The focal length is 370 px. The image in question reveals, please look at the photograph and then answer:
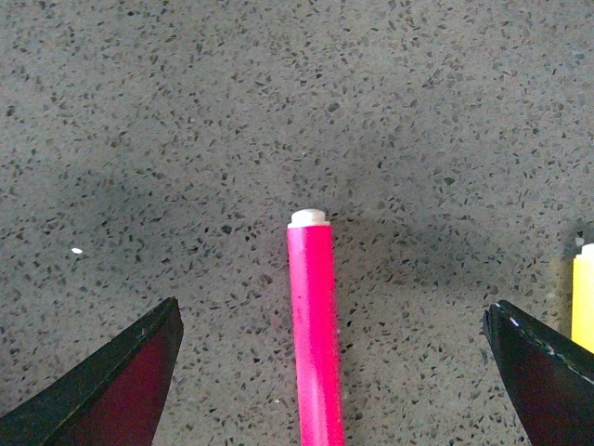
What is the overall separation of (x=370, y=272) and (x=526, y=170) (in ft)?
0.228

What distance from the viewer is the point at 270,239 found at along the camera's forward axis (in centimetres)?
13.6

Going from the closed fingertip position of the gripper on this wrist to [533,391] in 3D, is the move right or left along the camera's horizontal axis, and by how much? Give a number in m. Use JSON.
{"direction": "right", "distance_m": 0.045}

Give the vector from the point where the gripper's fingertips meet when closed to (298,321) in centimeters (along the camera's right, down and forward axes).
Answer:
(-0.8, 0.9, 2.4)

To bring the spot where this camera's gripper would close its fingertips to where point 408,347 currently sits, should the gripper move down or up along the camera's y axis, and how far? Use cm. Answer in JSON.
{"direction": "down", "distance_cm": 2.1}

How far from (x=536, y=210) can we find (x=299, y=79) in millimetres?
101

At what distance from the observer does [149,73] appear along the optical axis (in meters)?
0.141

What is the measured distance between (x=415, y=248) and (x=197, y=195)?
0.083 meters

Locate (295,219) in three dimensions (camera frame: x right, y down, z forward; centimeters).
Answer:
(-0.1, -0.3, 12.7)

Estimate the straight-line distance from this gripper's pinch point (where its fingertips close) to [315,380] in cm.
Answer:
3.5

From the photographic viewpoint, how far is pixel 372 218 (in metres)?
0.136

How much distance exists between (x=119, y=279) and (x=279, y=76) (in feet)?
0.317

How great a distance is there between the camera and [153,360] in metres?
0.083

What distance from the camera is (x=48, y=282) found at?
137mm

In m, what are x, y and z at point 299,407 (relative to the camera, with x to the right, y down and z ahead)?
(0.001, 0.062, 0.127)

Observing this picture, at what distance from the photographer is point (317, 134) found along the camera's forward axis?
138mm

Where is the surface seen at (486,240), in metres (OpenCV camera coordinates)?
(0.069, 0.005, 0.134)

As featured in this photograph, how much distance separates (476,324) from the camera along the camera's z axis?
0.133 metres

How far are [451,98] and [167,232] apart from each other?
4.62 inches

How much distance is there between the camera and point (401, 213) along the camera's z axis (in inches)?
5.34

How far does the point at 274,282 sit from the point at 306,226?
0.026 m

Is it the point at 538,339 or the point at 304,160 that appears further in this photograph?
the point at 304,160

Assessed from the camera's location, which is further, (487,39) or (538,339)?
(487,39)

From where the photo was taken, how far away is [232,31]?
0.464ft

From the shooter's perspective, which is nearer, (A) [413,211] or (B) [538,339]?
(B) [538,339]
